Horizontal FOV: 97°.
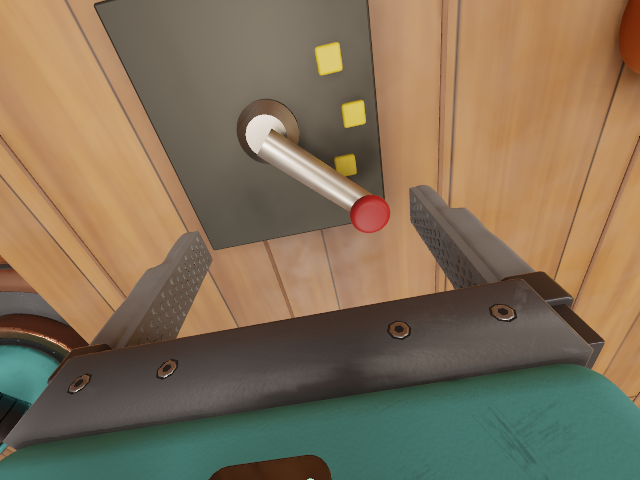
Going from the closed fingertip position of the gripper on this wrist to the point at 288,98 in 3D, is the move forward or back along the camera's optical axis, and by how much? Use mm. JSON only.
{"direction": "forward", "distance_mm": 44}

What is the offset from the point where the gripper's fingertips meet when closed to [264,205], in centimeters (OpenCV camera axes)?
(-3.9, -2.1, 8.6)

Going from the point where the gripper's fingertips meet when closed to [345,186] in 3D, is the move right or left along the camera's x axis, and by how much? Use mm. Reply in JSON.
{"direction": "right", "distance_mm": 25}

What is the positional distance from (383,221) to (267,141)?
0.304 feet

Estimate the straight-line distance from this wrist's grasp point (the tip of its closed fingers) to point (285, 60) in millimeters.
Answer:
114

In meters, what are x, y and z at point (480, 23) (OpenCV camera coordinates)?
(0.106, -0.143, 0.188)

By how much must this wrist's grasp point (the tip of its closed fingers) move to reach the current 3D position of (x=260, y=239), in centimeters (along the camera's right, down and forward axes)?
(-4.6, 0.7, 10.4)

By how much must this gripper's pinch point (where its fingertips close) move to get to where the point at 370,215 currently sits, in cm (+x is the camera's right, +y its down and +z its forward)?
(4.2, -0.9, 4.2)

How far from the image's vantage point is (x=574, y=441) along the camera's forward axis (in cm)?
3.8

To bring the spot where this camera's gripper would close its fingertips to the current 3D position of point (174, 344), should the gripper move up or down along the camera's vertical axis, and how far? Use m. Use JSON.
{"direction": "down", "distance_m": 0.033}

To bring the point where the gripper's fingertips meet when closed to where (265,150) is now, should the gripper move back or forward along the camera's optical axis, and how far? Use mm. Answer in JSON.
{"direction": "forward", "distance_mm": 23}

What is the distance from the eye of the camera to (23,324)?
65.5cm

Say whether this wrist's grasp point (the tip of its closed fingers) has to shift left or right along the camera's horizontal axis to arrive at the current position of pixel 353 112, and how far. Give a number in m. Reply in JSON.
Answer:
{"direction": "right", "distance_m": 0.031}

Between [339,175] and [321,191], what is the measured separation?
0.016 m

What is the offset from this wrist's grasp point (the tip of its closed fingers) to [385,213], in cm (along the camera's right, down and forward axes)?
(5.3, -1.0, 4.2)

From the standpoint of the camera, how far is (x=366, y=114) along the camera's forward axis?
0.670ft

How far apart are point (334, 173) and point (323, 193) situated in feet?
0.050

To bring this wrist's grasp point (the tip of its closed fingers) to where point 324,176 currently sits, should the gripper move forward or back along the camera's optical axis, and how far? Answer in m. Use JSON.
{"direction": "forward", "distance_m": 0.035}

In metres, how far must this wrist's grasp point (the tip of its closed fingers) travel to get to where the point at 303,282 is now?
0.158

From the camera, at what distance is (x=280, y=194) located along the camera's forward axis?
234mm
